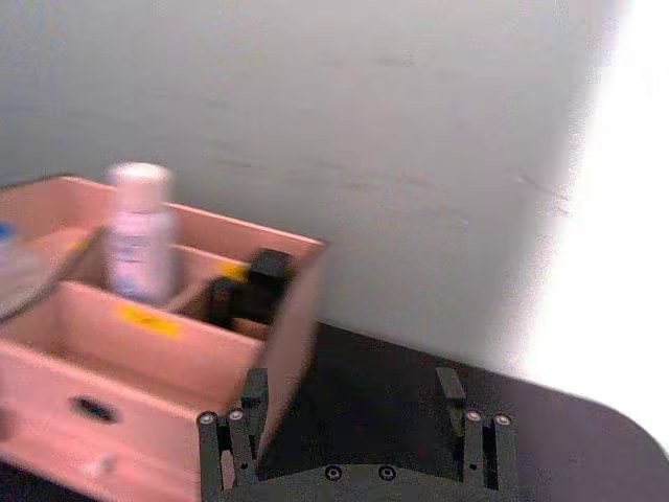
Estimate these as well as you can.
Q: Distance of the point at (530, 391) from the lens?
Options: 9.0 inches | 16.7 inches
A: 16.7 inches
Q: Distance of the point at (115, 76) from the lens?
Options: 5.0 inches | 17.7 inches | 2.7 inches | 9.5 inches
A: 17.7 inches
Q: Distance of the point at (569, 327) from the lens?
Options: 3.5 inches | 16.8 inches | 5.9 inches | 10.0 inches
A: 16.8 inches
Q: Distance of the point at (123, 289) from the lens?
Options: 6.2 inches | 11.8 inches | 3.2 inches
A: 11.8 inches
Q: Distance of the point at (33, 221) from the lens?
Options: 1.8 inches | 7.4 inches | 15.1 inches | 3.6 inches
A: 15.1 inches
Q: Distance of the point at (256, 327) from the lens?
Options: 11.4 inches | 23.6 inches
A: 11.4 inches
